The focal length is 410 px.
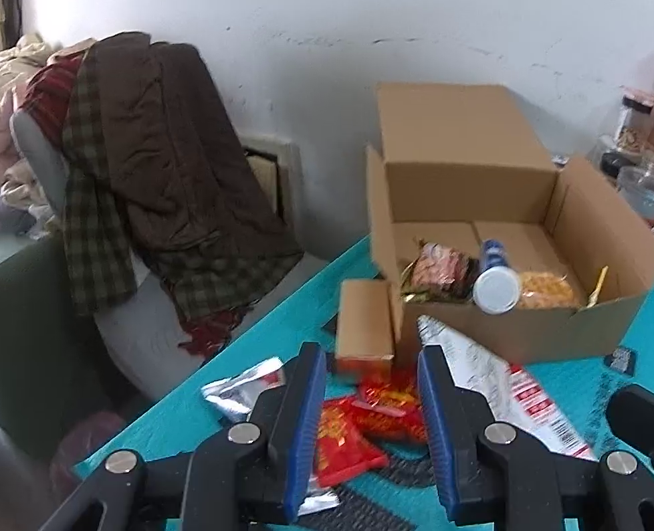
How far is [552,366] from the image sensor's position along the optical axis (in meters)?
0.332

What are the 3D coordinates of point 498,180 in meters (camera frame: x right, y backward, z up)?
(0.210, -0.467, 0.105)

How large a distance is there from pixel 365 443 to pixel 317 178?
0.790m

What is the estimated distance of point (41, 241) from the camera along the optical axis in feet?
2.502

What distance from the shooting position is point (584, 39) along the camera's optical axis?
0.476m

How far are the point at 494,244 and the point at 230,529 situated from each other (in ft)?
1.207

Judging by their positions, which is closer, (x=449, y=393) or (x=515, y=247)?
(x=449, y=393)

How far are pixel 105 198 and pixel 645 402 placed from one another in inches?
29.89

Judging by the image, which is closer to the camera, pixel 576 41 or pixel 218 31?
pixel 576 41

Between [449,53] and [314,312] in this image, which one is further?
[449,53]

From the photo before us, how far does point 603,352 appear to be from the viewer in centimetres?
33.0

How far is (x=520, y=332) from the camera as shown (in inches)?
11.83

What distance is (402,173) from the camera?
0.470 m

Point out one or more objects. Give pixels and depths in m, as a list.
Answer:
- yellow snack bag (554, 287): 0.369 m
- brown coat (168, 150): 0.739 m
- reddish packet (436, 267): 0.385 m
- silver sachet (242, 387): 0.296 m
- open cardboard box (602, 224): 0.360 m

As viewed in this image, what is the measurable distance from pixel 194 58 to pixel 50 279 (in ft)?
1.887

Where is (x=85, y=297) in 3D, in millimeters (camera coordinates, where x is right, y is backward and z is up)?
(-419, -623, -59)

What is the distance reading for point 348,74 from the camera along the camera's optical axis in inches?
30.45

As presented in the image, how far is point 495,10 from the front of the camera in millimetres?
537
